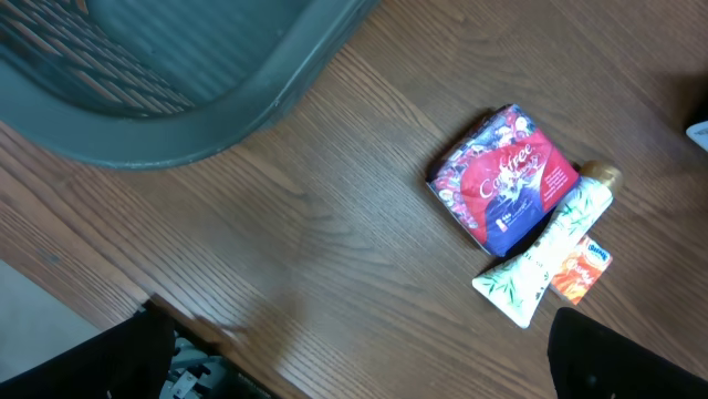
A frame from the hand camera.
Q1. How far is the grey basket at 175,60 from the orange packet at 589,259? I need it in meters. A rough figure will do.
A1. approx. 0.53 meters

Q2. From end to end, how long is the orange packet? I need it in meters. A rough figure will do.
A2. approx. 0.07 meters

